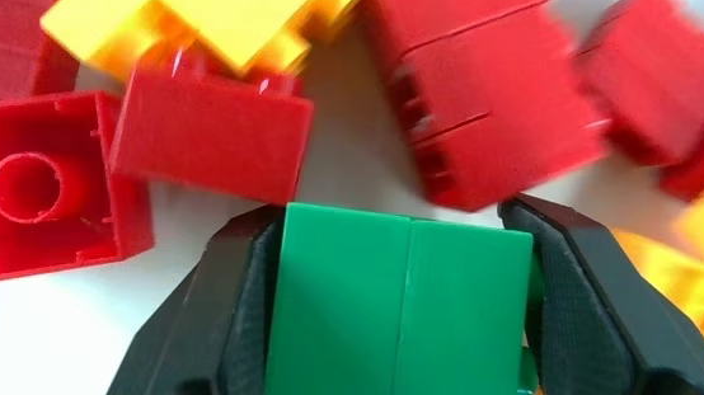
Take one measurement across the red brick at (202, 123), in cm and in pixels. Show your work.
True span ≈ 3.0 cm
Edge pixels: (122, 108), (307, 144)
Span in pixels = sqrt((307 - 122)^2 + (144 - 108)^2) = 188 px
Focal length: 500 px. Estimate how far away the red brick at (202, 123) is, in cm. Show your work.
Depth = focal length * true span / span in pixels = 500 * 3.0 / 188 = 8.0 cm
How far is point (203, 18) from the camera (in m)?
0.081
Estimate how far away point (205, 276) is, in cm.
6.7
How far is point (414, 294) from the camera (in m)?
0.080
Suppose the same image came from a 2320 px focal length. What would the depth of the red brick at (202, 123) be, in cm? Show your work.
Depth = focal length * true span / span in pixels = 2320 * 3.0 / 188 = 37.0 cm
